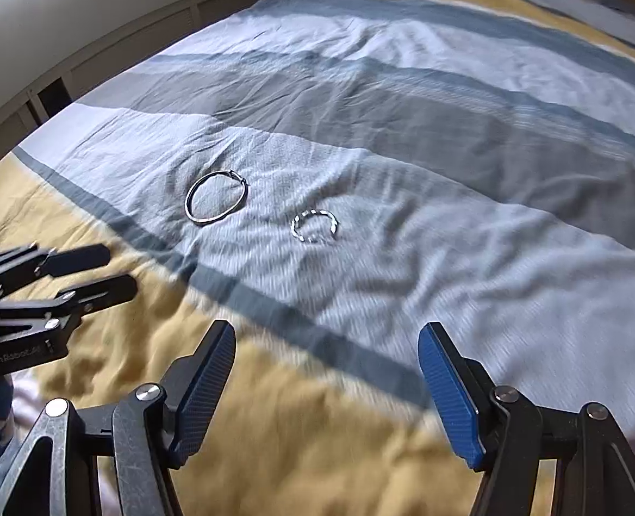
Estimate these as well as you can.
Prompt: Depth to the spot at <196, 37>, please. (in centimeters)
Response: 78.6 cm.

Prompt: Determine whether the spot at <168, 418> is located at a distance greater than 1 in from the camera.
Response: Yes.

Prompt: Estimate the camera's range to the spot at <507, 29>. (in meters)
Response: 0.619 m.

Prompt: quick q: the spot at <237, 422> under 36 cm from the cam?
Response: Yes.

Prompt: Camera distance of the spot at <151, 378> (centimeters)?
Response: 21.5 cm.

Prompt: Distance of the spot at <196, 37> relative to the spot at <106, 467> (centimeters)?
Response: 102.9 cm.

